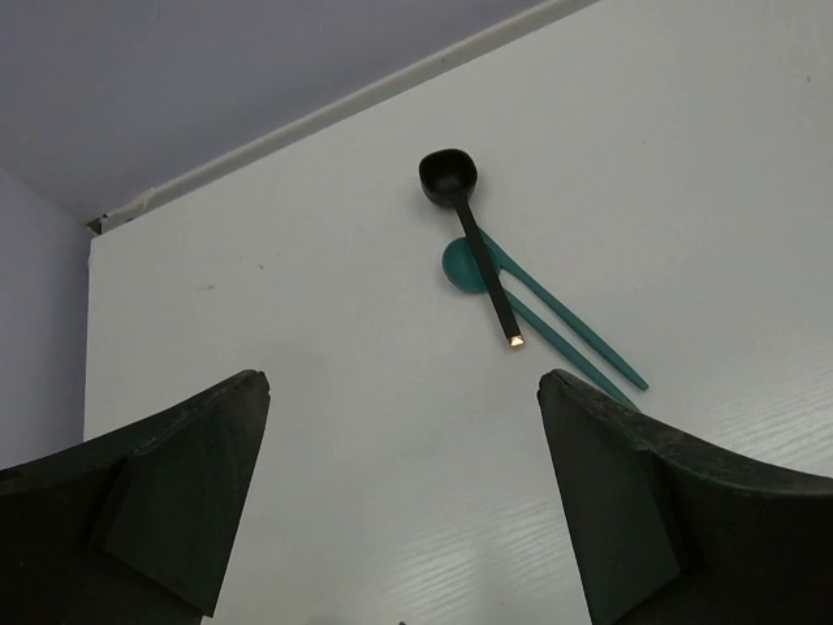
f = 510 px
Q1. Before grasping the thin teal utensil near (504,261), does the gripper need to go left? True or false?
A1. false

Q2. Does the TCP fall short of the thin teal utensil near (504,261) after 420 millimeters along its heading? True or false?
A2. false

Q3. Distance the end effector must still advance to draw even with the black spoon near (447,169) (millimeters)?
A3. 273 millimeters

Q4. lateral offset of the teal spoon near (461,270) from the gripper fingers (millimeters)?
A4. right 37 millimeters

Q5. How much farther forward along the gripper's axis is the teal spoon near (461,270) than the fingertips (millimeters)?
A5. 185 millimeters

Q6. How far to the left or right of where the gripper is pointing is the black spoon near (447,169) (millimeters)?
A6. right 29 millimeters

